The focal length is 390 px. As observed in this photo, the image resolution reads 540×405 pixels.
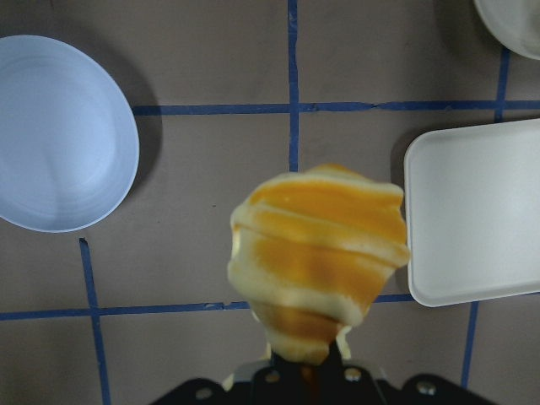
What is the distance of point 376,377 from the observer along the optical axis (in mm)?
118

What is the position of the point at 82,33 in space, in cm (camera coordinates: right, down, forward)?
(-19.9, -17.2, 40.1)

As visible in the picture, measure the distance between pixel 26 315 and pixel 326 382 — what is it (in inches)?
19.25

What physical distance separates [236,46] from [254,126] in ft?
0.279

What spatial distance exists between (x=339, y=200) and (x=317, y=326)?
0.148 ft

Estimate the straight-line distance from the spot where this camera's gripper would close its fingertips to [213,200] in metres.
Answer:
0.311

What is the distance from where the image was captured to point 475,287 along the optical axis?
50.3 cm

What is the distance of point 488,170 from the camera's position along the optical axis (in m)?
0.465

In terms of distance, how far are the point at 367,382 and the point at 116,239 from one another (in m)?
0.407

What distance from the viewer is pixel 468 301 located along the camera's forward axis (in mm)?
504

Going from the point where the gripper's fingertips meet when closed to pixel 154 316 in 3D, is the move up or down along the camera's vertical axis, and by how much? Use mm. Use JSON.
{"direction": "down", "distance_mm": 86}

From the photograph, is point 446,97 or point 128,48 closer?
point 128,48

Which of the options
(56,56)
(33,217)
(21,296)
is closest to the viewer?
(56,56)

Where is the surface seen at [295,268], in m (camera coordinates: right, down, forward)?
(0.007, 0.024, 0.133)

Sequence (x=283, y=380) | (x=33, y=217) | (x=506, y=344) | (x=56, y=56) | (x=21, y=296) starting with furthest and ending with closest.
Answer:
1. (x=506, y=344)
2. (x=21, y=296)
3. (x=33, y=217)
4. (x=56, y=56)
5. (x=283, y=380)

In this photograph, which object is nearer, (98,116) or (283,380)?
(283,380)

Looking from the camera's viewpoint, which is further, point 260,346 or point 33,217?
point 260,346

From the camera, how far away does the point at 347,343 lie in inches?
20.21

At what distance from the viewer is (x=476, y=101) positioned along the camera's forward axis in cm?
44.6

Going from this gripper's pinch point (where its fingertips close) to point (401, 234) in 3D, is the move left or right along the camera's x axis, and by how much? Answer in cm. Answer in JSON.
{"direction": "right", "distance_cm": 3.6}

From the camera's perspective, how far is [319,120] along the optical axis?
439 mm

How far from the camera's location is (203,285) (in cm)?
48.0

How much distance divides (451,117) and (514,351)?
13.39 inches

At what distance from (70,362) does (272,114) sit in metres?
0.402

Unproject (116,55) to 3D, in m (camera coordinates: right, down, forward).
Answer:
(-0.167, -0.152, 0.409)

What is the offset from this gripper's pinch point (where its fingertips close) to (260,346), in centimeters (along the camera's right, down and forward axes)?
(-3.0, 13.0, 34.7)

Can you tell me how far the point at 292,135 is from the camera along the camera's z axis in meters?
0.441
